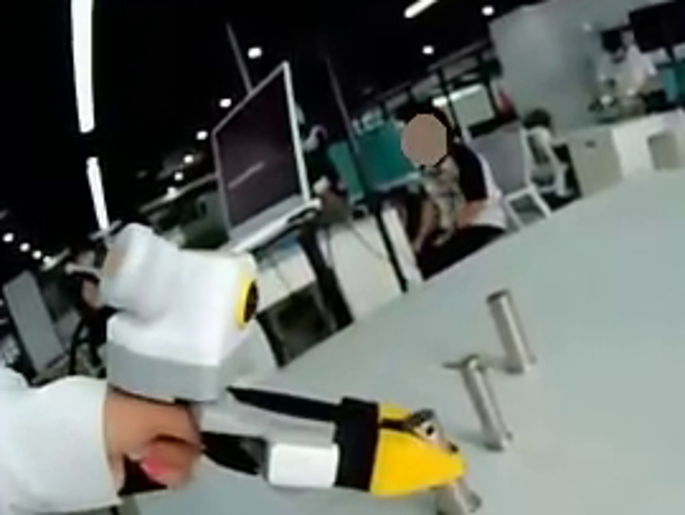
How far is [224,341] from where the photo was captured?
24.1 centimetres

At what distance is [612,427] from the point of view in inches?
10.88

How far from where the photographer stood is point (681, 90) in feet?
11.061

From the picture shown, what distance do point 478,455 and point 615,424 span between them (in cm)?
9.1

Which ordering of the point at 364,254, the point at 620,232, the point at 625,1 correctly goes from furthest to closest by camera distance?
the point at 625,1
the point at 364,254
the point at 620,232

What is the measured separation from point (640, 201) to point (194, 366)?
851 mm

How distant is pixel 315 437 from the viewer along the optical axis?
0.778ft

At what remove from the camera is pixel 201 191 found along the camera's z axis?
5.328 metres

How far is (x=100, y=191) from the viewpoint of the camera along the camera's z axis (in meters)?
5.107

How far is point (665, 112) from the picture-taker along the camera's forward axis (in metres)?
3.442

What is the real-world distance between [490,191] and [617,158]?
1244 millimetres

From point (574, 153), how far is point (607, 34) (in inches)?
98.07

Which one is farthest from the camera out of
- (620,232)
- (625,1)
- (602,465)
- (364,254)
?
(625,1)

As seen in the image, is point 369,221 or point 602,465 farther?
point 369,221

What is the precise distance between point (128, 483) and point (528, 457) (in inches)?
9.14

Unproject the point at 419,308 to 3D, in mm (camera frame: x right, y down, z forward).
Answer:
(104, 68, 711)

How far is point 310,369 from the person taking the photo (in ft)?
2.165

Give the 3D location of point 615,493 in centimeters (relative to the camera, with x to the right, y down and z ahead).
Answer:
(13.3, 11.7, 22.3)

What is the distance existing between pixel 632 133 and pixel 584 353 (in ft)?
11.640

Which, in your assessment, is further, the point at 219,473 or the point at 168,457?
the point at 219,473

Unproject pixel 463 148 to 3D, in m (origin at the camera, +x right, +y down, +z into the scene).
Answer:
(0.582, -0.564, 2.663)

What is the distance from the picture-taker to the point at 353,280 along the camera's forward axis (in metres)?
2.453
